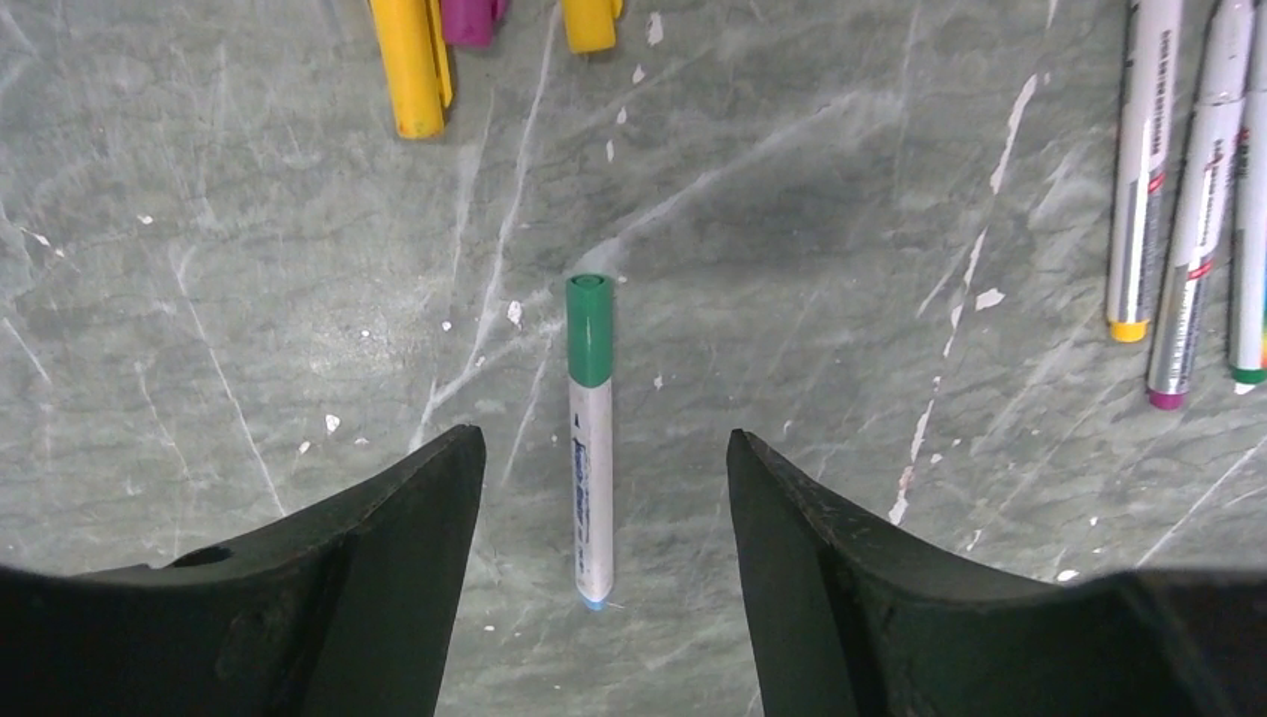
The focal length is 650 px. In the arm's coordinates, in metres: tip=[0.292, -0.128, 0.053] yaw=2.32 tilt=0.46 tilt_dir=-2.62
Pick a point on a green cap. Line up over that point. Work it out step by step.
Green cap: at (587, 287)
Where the gripper would land: (596, 365)
Error right in the picture: about -0.001 m
Error up in the picture: about 0.022 m
Picture right, in the arm's axes = (cos(yaw), sin(yaw)) = (cos(2.32), sin(2.32)) = (-0.681, 0.732)
Picture up, in the arm's axes = (-sin(yaw), cos(yaw)) = (-0.732, -0.681)
Move = error right * picture right + error up * picture up = -0.001 * (-0.681, 0.732) + 0.022 * (-0.732, -0.681) = (-0.015, -0.016) m
Goal = tip + move = (0.292, -0.128) + (-0.015, -0.016) = (0.277, -0.144) m
Distance to move = sqrt((-0.015)^2 + (-0.016)^2) = 0.022 m
Lined up before moving (within 0.02 m)? 0.022 >= 0.02, so no
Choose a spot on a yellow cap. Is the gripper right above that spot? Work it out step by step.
Yellow cap: at (1128, 332)
Where the gripper would land: (596, 365)
Error right in the picture: about 0.166 m
Error up in the picture: about 0.004 m
Picture right, in the arm's axes = (cos(yaw), sin(yaw)) = (cos(2.32), sin(2.32)) = (-0.681, 0.732)
Picture up, in the arm's axes = (-sin(yaw), cos(yaw)) = (-0.732, -0.681)
Move = error right * picture right + error up * picture up = 0.166 * (-0.681, 0.732) + 0.004 * (-0.732, -0.681) = (-0.116, 0.119) m
Goal = tip + move = (0.292, -0.128) + (-0.116, 0.119) = (0.176, -0.009) m
Distance to move = sqrt((-0.116)^2 + 0.119^2) = 0.166 m
Lined up (within 0.02 m)? 0.166 >= 0.02, so no
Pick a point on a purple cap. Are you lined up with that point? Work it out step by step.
Purple cap: at (1167, 402)
Where the gripper would land: (596, 365)
Error right in the picture: about 0.193 m
Error up in the picture: about -0.023 m
Picture right, in the arm's axes = (cos(yaw), sin(yaw)) = (cos(2.32), sin(2.32)) = (-0.681, 0.732)
Picture up, in the arm's axes = (-sin(yaw), cos(yaw)) = (-0.732, -0.681)
Move = error right * picture right + error up * picture up = 0.193 * (-0.681, 0.732) + (-0.023) * (-0.732, -0.681) = (-0.115, 0.157) m
Goal = tip + move = (0.292, -0.128) + (-0.115, 0.157) = (0.177, 0.029) m
Distance to move = sqrt((-0.115)^2 + 0.157^2) = 0.195 m
Lined up (within 0.02 m)? 0.195 >= 0.02, so no
